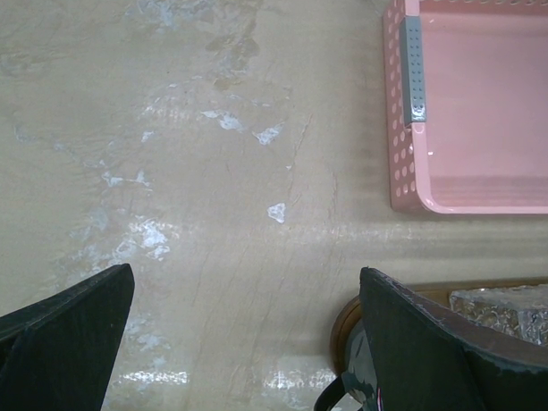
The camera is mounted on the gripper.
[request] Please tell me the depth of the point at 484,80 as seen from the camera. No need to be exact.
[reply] Somewhere near 37 cm.
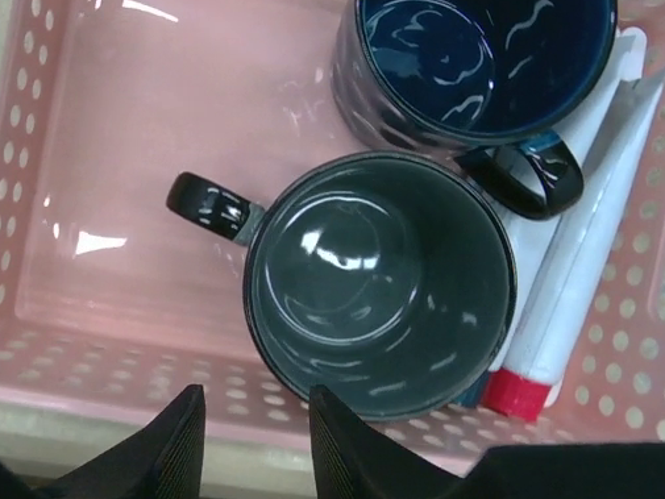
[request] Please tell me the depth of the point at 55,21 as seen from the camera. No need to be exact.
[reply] Somewhere near 23 cm.
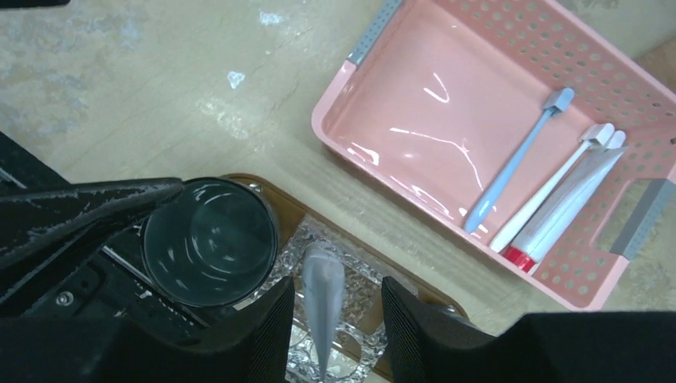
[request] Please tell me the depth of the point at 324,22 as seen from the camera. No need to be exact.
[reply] Somewhere near 35 cm.
